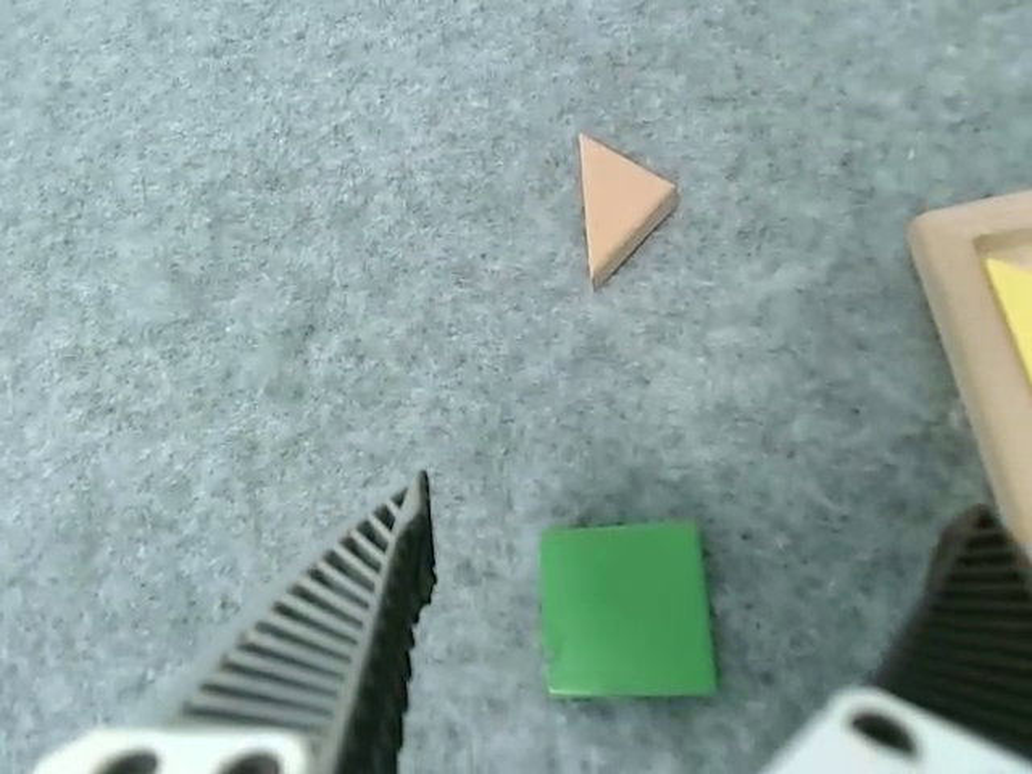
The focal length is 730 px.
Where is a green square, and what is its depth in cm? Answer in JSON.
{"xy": [628, 610], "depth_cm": 15.4}
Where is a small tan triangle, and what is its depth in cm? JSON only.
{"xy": [618, 205], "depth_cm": 19.0}
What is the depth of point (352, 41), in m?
0.24
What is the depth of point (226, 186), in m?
0.23
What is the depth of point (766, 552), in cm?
15.8
